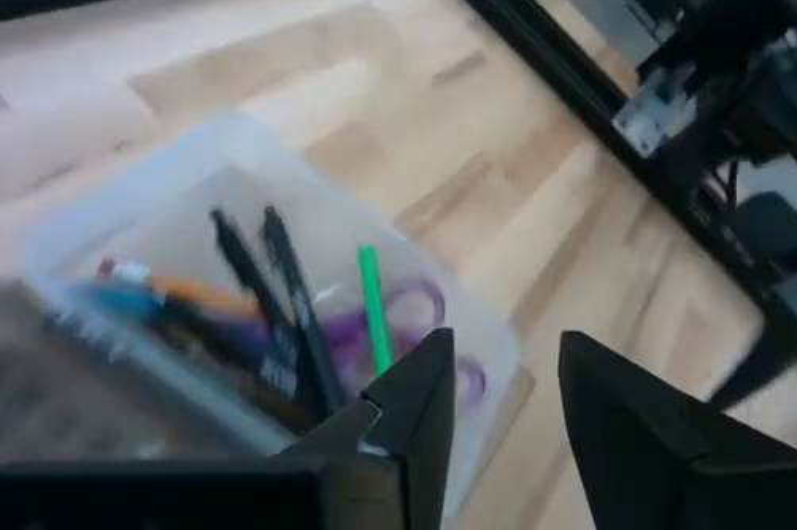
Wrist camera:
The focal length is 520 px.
[request] Is the green marker at (367, 251) less than 20 inches away from the gripper tips or not?
[reply] Yep
[request] How deep is the black pen at (275, 235) relative to the fingertips, in the gripper's pointing direction? I need it in inches.
[reply] 6.8 inches along the approach axis.
[request] Relative to my gripper, is the black pen at (275, 235) on the left or the right?
[reply] I'd say left.
